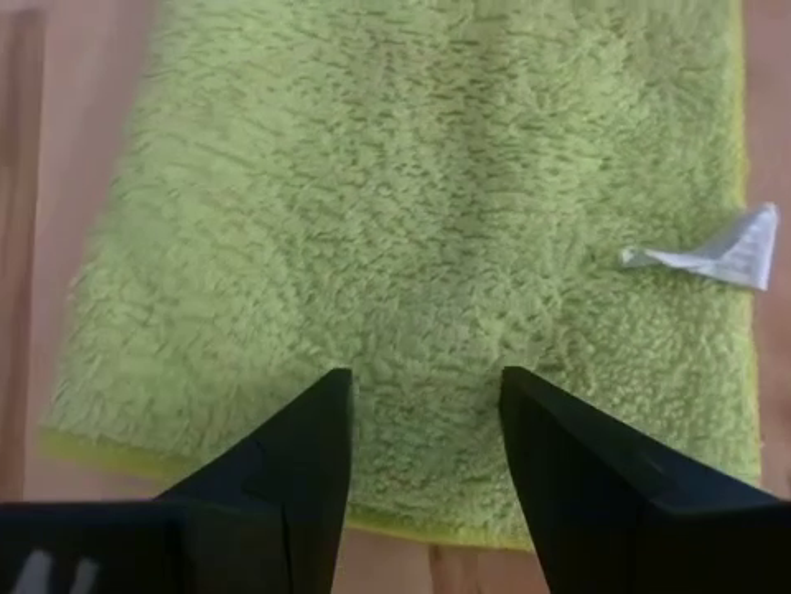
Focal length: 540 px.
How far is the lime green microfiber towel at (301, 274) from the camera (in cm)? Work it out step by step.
Physical span ~ 13.1 cm
Opposite edges: (81, 274), (686, 274)
Span in pixels = 686 - 81 = 605 px
Distance = focal length * physical span / span in pixels = 540 * 13.1 / 605 = 11.7 cm
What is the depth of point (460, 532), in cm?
10.4
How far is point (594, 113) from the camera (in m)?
0.120
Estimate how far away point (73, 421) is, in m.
0.113
